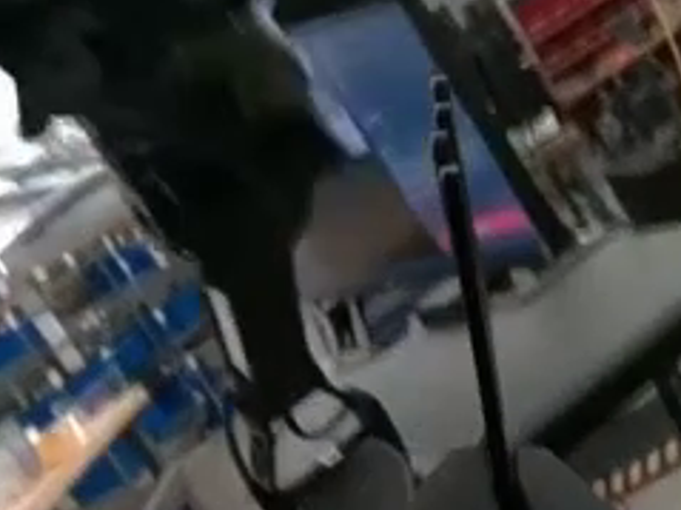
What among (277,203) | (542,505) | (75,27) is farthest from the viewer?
(277,203)

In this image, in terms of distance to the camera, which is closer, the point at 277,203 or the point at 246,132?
the point at 246,132

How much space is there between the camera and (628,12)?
5.001 metres

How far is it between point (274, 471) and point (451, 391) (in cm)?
49.7

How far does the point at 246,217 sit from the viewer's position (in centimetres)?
36.6

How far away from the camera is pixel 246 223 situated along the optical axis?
368mm

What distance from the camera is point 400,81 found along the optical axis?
81.2 centimetres

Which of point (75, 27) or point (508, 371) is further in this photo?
point (508, 371)

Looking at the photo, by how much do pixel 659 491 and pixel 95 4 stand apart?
2498 millimetres

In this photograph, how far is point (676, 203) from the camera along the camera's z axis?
139.88 inches

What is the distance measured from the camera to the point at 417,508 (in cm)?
8.5

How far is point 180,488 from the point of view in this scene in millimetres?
2964

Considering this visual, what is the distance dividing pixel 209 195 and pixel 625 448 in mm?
2680

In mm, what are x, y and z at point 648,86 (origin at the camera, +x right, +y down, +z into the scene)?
(1676, -907, 4998)

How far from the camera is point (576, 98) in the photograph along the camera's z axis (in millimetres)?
4978

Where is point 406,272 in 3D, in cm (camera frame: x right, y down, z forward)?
(7.4, 2.1, 102.6)

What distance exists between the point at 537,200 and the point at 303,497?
14.75 inches

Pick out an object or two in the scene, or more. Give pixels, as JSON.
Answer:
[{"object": "dark fork", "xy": [465, 306]}]
